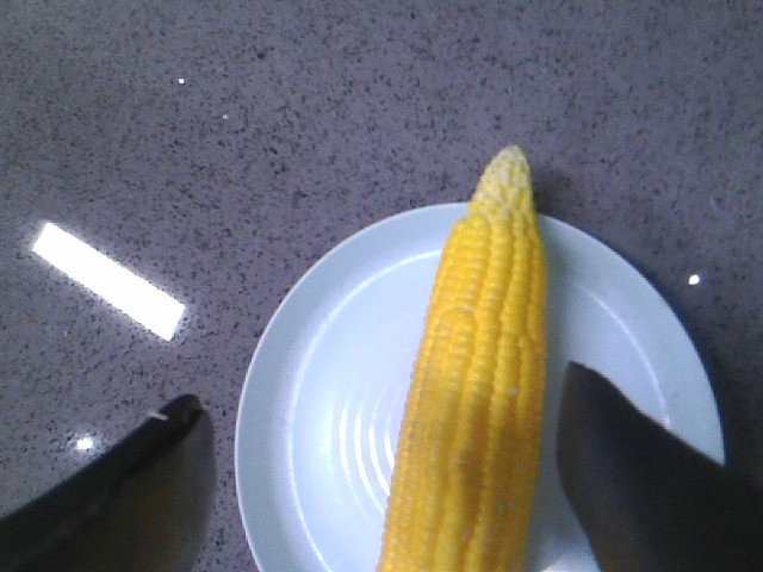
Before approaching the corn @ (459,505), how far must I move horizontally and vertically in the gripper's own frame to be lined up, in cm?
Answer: 2.2 right, 6.0 down
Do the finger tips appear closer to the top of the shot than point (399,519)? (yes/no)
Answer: Yes.
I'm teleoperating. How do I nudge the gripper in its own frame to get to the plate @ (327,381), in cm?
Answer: 2.6 left, 6.5 down, 12.7 forward
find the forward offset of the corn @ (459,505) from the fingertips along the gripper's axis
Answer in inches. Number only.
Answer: 1.8
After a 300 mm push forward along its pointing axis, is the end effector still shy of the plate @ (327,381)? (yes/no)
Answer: No.
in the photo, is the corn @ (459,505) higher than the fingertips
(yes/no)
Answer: No.
